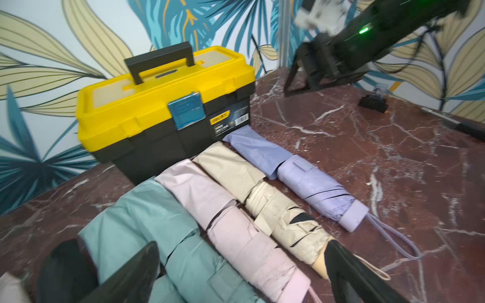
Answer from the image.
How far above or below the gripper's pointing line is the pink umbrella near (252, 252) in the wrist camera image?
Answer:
Down by 144 millimetres
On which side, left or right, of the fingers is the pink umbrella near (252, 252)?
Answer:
Right
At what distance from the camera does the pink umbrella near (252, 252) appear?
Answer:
Approximately 244 millimetres
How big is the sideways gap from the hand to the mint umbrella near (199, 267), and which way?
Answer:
Left by 59 millimetres
